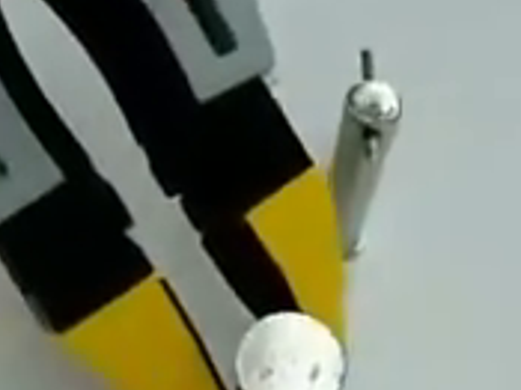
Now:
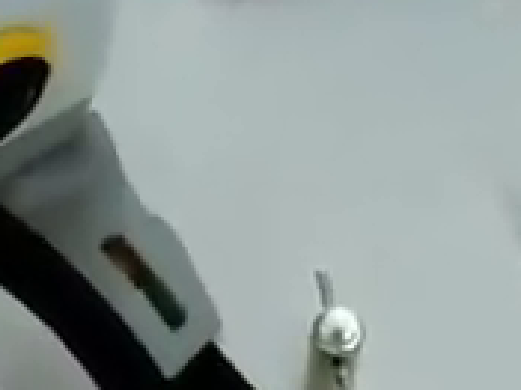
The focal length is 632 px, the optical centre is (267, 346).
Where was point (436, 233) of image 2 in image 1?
[491, 72]
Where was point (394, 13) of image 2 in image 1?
out of view
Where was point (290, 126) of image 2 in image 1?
out of view
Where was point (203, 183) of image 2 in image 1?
out of view
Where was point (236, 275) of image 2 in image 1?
[281, 71]
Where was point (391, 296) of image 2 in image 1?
[436, 118]
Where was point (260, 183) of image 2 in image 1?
out of view
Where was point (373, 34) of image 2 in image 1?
out of view
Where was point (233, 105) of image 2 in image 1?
out of view
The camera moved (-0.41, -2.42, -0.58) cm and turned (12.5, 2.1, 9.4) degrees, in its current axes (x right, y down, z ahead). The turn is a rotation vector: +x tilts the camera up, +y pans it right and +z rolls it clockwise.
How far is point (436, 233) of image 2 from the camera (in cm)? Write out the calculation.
In image 1: (491, 72)
Lens distortion: too large to triangulate
Estimated depth ≈ 26.0 cm
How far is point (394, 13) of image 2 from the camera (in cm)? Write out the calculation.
In image 1: out of view, so can't triangulate
Estimated depth ≈ 37.7 cm
